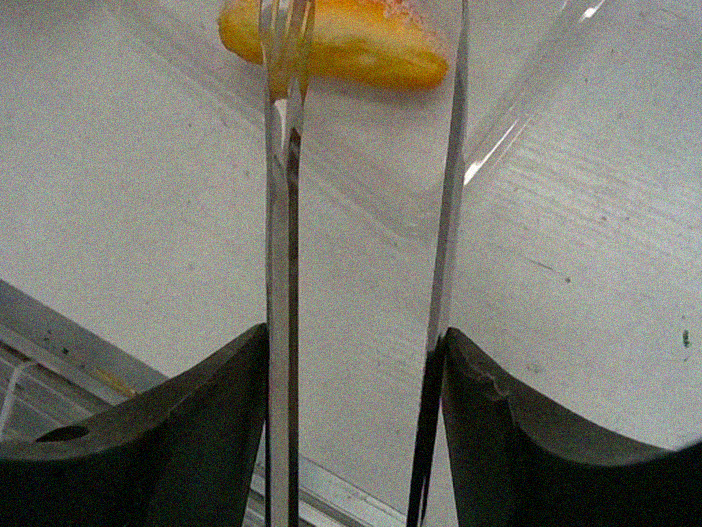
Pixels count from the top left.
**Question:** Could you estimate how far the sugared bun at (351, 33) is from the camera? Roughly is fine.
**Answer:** 9 in

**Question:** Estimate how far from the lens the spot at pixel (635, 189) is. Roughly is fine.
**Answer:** 10 in

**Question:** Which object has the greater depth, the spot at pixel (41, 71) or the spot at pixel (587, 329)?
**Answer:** the spot at pixel (41, 71)

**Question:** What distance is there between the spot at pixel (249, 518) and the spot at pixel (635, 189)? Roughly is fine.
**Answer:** 11 in

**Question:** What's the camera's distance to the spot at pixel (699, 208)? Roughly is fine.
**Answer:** 10 in

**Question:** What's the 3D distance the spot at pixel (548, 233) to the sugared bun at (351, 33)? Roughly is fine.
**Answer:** 5 in

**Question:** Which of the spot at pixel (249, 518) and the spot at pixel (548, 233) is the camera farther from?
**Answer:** the spot at pixel (249, 518)

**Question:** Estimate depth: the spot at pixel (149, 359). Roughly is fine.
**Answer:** 13 in

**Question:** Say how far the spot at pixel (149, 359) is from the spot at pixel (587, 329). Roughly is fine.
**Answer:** 10 in

